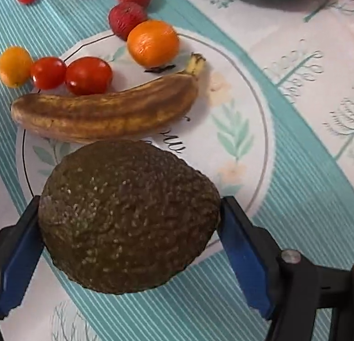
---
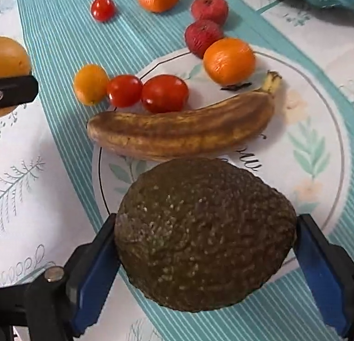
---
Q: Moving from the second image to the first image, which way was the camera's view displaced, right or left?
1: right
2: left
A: 1
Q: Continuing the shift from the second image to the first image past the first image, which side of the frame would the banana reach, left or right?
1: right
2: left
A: 2
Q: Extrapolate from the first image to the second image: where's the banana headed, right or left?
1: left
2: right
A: 2
